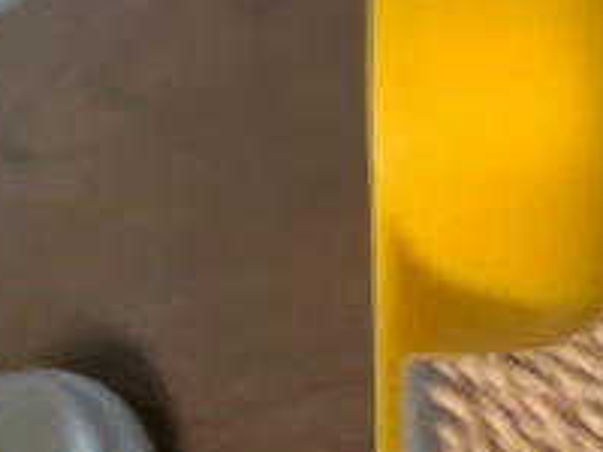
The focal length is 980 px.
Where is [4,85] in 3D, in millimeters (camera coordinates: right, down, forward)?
(-169, -79, 585)

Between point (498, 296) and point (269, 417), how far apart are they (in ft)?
0.934

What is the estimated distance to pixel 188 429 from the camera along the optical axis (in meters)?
0.407

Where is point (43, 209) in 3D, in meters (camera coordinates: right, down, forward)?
(-0.133, -0.007, 0.524)

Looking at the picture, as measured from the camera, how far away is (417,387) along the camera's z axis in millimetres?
260

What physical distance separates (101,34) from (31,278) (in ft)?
0.443

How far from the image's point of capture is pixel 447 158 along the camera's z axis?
10.3cm

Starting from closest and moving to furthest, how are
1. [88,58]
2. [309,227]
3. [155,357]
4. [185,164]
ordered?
[309,227] < [155,357] < [185,164] < [88,58]

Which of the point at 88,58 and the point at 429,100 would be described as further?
the point at 88,58

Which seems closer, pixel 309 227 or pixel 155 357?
pixel 309 227

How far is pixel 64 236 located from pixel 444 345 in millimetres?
413

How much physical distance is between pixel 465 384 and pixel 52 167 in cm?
32.9

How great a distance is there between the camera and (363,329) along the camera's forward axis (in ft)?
1.203

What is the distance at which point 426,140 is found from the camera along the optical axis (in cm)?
10.3

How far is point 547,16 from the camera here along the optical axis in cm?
10.3

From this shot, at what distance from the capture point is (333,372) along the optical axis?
0.369 meters

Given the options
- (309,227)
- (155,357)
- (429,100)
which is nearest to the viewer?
(429,100)

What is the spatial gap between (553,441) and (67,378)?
0.242 meters

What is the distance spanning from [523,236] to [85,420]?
0.320 metres

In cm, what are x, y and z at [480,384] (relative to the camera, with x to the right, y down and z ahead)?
(4.9, 4.3, 25.9)

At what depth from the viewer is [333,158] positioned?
406 millimetres

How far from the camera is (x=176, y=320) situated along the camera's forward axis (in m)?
0.432

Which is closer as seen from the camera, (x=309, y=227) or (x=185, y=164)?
(x=309, y=227)
